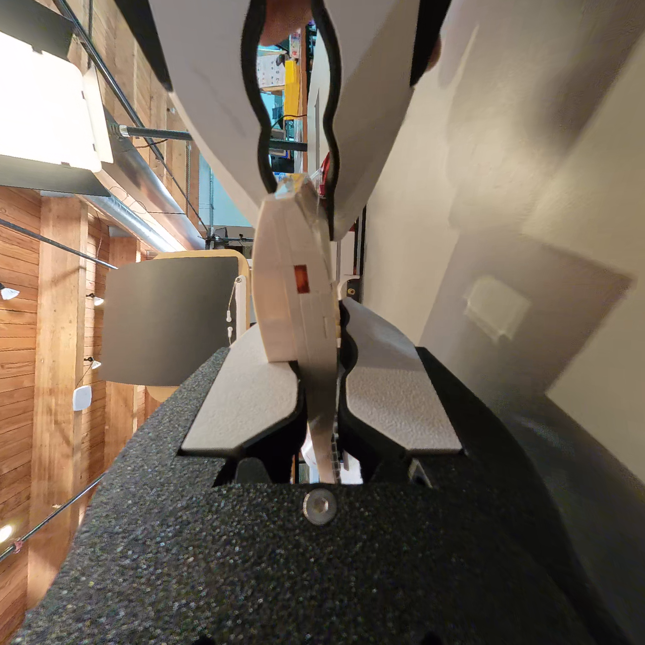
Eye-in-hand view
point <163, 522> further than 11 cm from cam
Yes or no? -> no
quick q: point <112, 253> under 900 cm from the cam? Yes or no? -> yes
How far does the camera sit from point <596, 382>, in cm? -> roughly 7.2 cm
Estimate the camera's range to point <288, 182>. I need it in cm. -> roughly 8.2 cm
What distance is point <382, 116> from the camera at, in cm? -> roughly 8.4 cm
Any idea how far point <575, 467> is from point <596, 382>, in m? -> roughly 0.026 m
